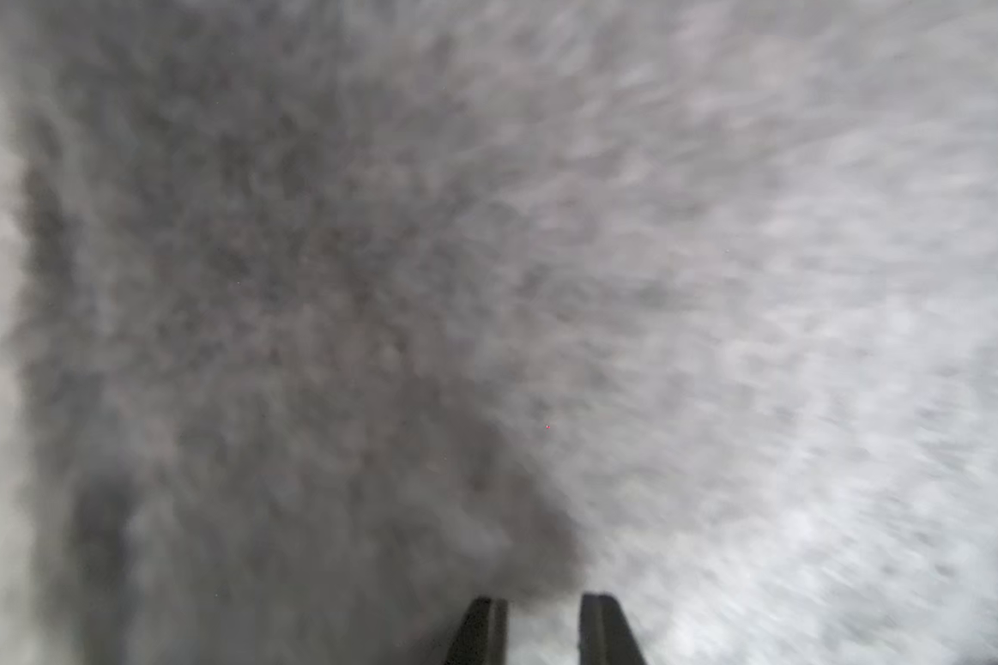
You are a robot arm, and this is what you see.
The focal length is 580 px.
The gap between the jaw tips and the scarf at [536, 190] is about 0.07 m.
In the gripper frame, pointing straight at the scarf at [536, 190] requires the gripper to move up.
